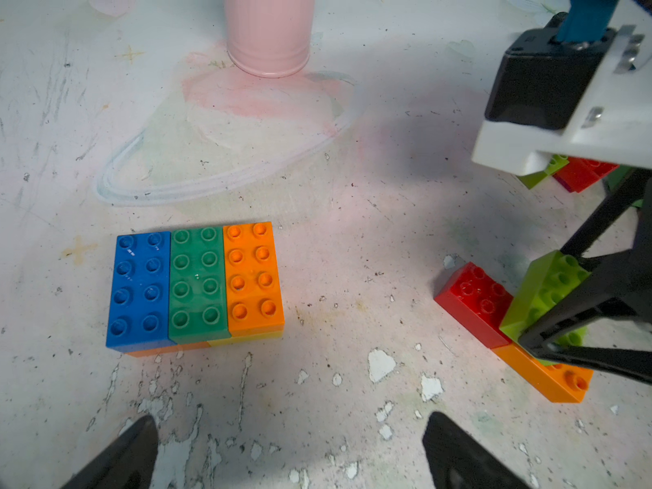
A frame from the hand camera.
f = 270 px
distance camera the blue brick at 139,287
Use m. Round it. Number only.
0.14
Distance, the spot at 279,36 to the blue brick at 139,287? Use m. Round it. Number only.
0.25
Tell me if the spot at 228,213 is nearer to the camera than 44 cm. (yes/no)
Yes
